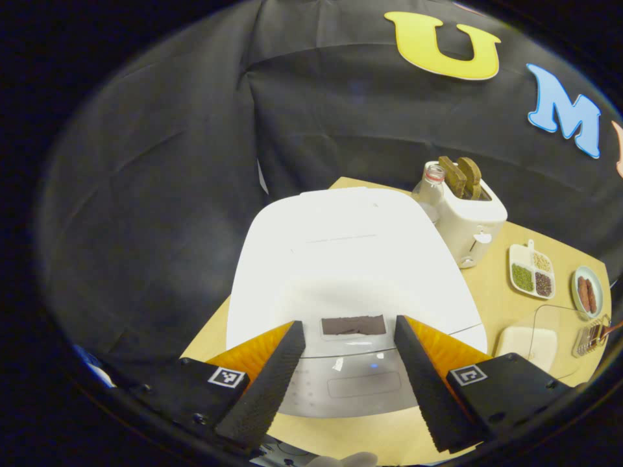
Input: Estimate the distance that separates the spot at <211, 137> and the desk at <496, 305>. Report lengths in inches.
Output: around 38.1 inches
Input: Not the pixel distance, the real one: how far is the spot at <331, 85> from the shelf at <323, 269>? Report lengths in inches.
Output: can't see any shelf
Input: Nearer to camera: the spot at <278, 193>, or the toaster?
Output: the toaster
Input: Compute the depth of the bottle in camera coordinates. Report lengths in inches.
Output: around 12.7 inches
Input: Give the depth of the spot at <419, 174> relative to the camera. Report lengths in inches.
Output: around 23.1 inches
